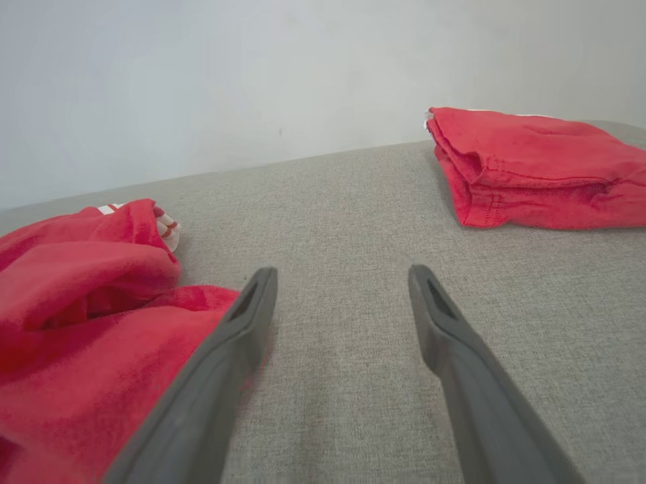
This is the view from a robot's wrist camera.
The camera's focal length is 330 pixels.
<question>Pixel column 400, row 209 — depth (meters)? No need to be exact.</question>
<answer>Approximately 0.26m.</answer>
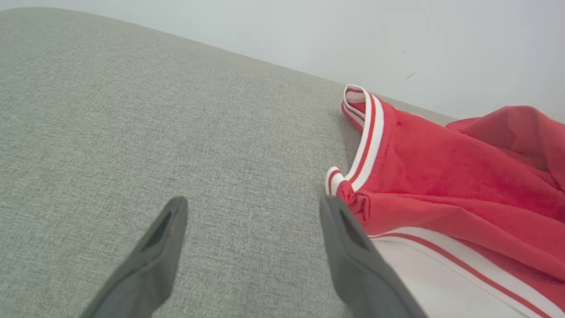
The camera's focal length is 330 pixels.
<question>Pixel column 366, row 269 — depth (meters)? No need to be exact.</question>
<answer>Approximately 0.08m.</answer>
